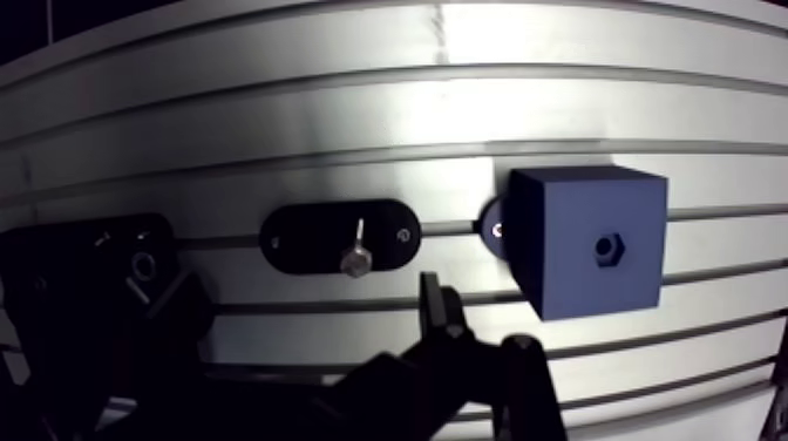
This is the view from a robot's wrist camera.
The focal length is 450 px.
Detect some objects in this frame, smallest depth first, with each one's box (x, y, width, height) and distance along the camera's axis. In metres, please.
blue cube: [503, 165, 164, 155]; 0.214 m
metal bolt: [340, 218, 32, 60]; 0.242 m
black plastic part: [477, 197, 30, 63]; 0.275 m
black plastic part: [259, 199, 162, 75]; 0.279 m

